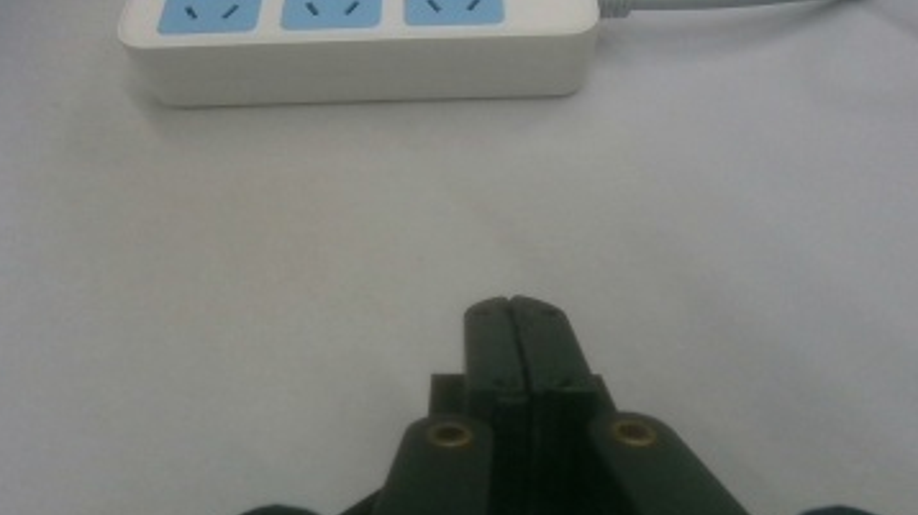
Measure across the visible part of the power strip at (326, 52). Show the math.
True size ~ 15.8 cm
Endpoints: (129, 52), (591, 52)
Size in pixels = 591 - 129 = 462 px
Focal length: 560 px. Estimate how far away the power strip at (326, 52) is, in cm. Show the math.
Distance from the camera = focal length * true size / size in pixels = 560 * 15.8 / 462 = 19.2 cm
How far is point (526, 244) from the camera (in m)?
0.184
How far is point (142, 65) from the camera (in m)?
0.191
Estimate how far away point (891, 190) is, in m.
0.193
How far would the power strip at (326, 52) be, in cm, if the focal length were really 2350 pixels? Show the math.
Distance from the camera = focal length * true size / size in pixels = 2350 * 15.8 / 462 = 80.4 cm
